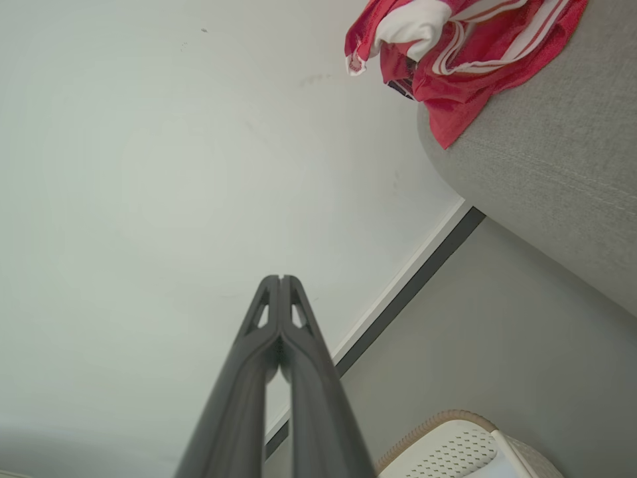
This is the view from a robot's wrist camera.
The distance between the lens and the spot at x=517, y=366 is 50.7 centimeters.
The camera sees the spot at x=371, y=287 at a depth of 71.7 centimeters.
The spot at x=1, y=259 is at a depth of 51.9 centimeters.
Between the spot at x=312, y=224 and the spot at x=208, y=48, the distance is 32.5 centimeters.
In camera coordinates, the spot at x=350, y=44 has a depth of 29.6 centimeters.
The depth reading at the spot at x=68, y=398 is 69.7 centimeters.
